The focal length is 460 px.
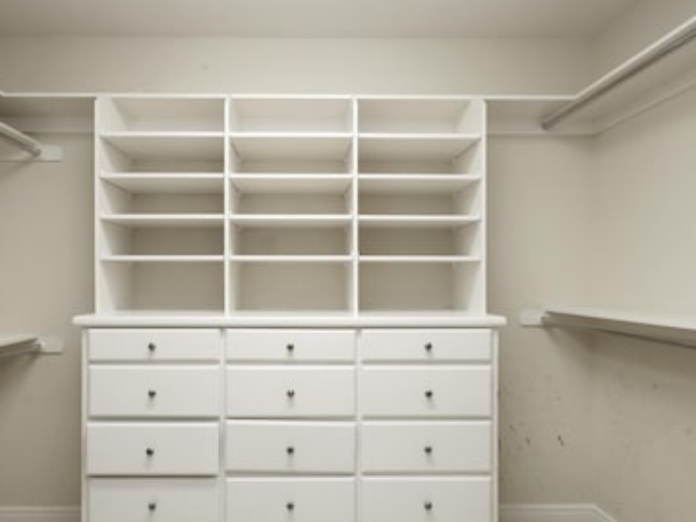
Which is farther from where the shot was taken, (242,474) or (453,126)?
(453,126)

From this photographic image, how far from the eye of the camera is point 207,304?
7.67ft

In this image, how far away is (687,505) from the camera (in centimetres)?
196

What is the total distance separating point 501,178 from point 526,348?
0.90m

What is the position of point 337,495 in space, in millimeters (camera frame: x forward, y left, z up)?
(1822, 57, -949)

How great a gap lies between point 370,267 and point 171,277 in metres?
1.04

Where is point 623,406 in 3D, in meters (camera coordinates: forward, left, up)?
(2.34, -1.29, -0.70)

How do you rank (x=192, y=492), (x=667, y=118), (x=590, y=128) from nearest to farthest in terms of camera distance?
(x=192, y=492) → (x=667, y=118) → (x=590, y=128)

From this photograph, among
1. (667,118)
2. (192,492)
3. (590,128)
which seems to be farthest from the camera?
(590,128)

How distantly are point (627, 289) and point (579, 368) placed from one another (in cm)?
49

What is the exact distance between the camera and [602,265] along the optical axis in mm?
2524

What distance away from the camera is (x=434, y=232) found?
2510mm

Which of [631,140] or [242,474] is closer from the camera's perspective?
[242,474]

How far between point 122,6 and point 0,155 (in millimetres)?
968

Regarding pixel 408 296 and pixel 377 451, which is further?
pixel 408 296

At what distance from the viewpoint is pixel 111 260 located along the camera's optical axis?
1.96 meters

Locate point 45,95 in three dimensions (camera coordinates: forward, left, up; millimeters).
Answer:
(1934, 1350, 729)

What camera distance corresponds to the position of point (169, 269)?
7.53ft

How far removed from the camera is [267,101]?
2.07 metres

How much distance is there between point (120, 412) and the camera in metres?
1.74

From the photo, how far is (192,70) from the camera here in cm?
234

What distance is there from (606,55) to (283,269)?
1954 millimetres

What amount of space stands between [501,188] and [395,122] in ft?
2.19
